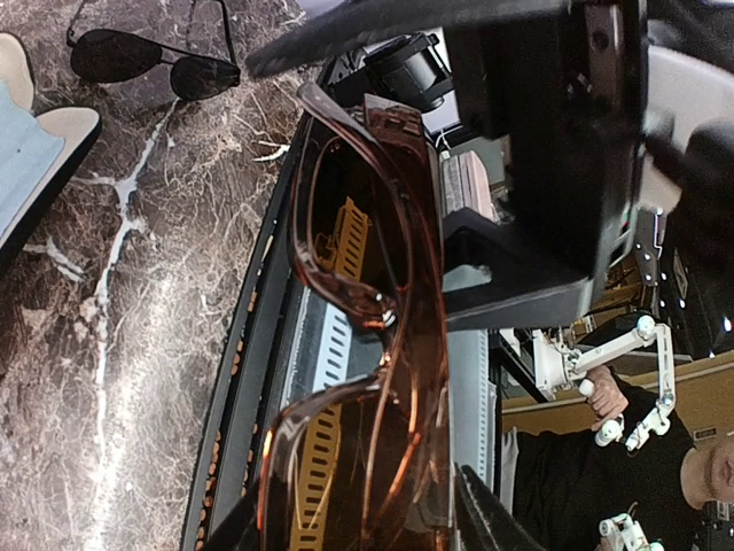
How much distance separates the camera from the surface at (393, 431)? A rough figure will do. roughly 7 centimetres
How much distance separates the camera from the surface at (583, 92)? A rough figure will do. roughly 9 centimetres
How much distance separates the camera from the surface at (219, 486)? A rough figure will do. roughly 23 centimetres
How much distance separates the camera from the surface at (322, 491)? A rough figure will do. roughly 7 centimetres
How much distance separates the camera from the surface at (391, 432)? A rough figure will do. roughly 7 centimetres
How much distance separates the camera from the surface at (585, 170)? A rough figure will do. roughly 10 centimetres
